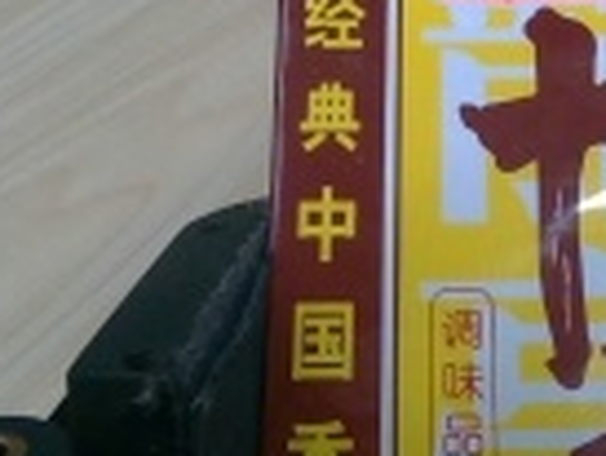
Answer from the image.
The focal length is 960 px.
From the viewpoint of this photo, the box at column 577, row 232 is 8 cm away.
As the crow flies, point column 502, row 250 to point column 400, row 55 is 2 cm.
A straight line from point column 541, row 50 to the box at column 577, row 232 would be 2 cm long.
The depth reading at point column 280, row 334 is 8 cm.
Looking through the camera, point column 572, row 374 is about 8 cm away.
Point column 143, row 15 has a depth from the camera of 29 cm.
